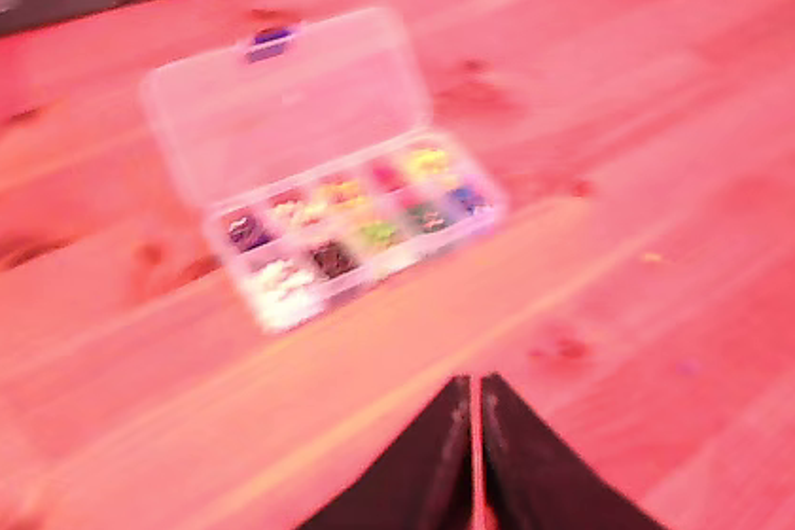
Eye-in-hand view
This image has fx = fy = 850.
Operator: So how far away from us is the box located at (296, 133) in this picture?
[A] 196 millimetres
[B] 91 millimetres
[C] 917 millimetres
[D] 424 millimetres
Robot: D
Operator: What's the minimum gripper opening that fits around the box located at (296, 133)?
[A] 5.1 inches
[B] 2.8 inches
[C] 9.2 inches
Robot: A
